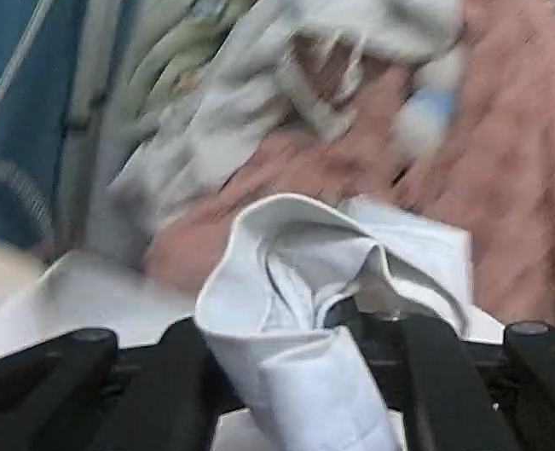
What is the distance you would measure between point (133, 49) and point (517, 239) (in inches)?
31.35

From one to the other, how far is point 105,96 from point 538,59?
80.2 cm

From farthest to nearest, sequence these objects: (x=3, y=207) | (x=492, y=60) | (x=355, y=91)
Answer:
1. (x=3, y=207)
2. (x=355, y=91)
3. (x=492, y=60)

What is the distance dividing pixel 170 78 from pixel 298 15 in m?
0.300

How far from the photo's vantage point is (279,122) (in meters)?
0.959

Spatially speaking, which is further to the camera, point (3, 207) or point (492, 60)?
point (3, 207)

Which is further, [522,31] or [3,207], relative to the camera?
[3,207]

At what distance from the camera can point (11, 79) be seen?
45.69 inches

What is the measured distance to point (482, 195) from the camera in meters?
0.803

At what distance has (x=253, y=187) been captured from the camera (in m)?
0.934

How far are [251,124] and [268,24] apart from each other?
15.6 cm

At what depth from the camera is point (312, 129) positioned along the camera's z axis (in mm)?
942

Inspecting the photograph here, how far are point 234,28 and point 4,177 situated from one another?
2.264 feet

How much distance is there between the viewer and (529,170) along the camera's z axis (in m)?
0.833

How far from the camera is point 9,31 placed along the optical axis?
128.7 centimetres

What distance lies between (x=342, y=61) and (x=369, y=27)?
6.5 centimetres

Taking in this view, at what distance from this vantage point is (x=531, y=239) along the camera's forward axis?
2.769 feet

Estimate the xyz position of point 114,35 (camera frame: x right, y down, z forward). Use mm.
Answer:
(-331, -375, 1198)

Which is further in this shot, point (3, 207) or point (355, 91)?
point (3, 207)

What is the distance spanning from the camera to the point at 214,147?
0.969m

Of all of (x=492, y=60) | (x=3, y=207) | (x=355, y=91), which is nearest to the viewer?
(x=492, y=60)

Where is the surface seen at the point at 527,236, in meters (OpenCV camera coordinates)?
(0.349, 0.022, 0.839)

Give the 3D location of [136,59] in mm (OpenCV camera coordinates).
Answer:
(-276, -318, 1175)
